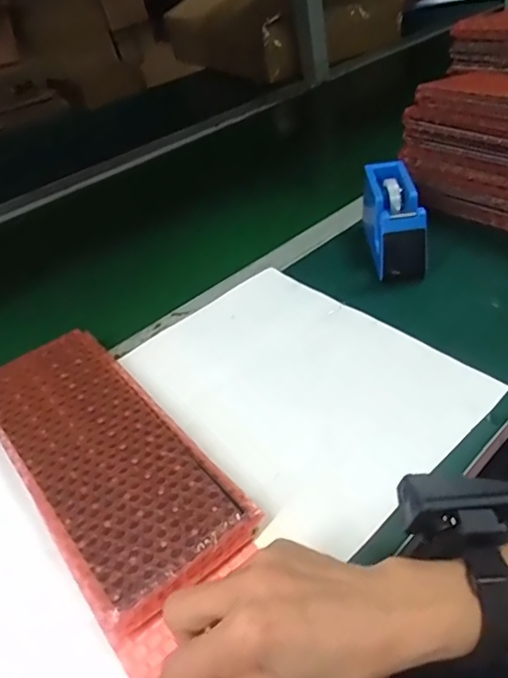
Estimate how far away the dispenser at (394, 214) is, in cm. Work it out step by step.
Edge pixels: (390, 161), (400, 280)
Actual size ≈ 12.8 cm
Size in the image = √((400 − 390)² + (280 − 161)²) = 119 px
Focal length ≈ 570 px
Depth = focal length × actual size / size in the image = 570 × 12.8 / 119 = 61.3 cm
